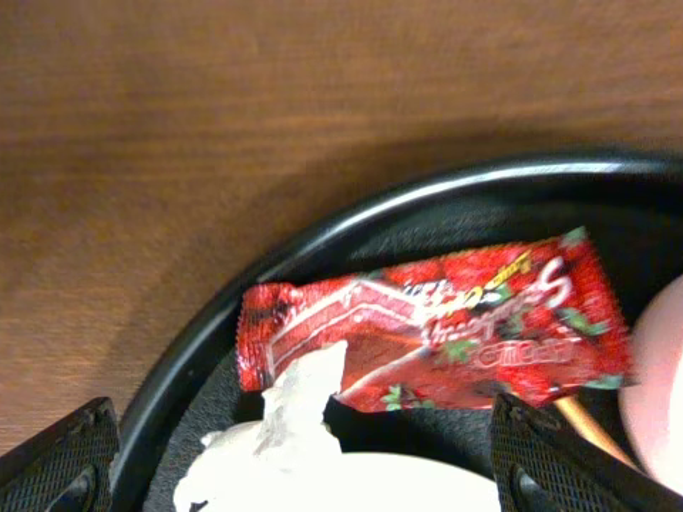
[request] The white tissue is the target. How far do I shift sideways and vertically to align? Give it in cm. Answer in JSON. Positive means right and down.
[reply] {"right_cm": -1.5, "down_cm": 5.8}
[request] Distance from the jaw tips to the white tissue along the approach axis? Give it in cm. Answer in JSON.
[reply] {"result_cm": 3.5}
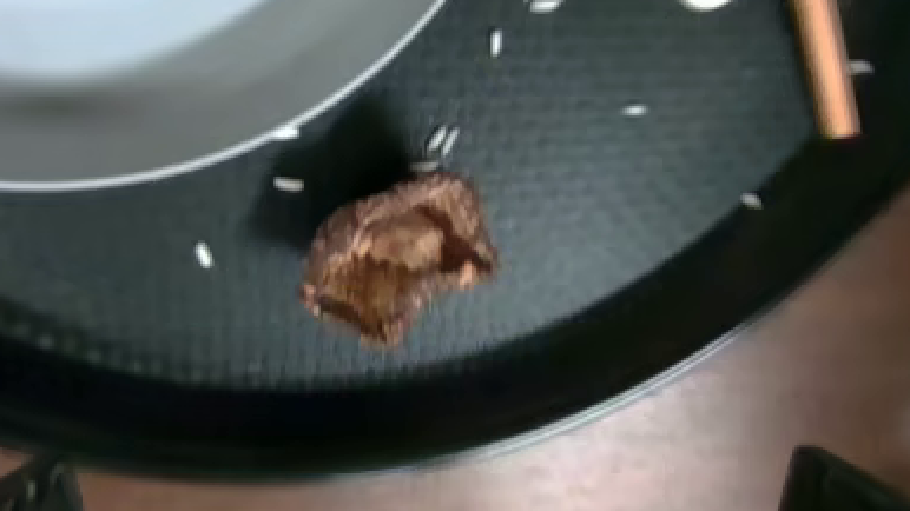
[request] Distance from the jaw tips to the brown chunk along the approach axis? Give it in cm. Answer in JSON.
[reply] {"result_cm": 7.9}
